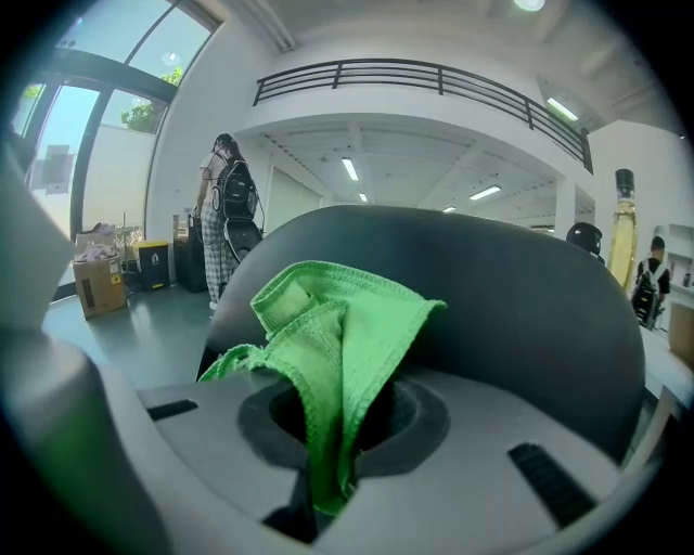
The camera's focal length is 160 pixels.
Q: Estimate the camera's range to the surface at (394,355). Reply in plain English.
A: From where the picture was taken, the surface at (394,355) is about 0.06 metres away.
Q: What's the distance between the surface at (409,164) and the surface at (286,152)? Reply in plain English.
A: The 3D distance between the surface at (409,164) and the surface at (286,152) comes to 2.73 metres.
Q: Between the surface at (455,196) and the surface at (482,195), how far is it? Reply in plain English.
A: A straight line from the surface at (482,195) to the surface at (455,196) would be 1.28 metres long.
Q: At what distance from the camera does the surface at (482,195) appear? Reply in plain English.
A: From where the picture was taken, the surface at (482,195) is about 2.74 metres away.
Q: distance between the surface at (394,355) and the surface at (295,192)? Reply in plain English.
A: distance from the surface at (394,355) to the surface at (295,192) is roughly 5.09 metres
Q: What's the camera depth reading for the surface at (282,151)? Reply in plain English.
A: In this image, the depth of the surface at (282,151) is roughly 3.01 metres.
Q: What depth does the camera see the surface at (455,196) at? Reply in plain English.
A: The range from the camera to the surface at (455,196) is 3.90 metres.
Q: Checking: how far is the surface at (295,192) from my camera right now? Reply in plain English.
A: The image puts the surface at (295,192) at a depth of 4.31 metres.
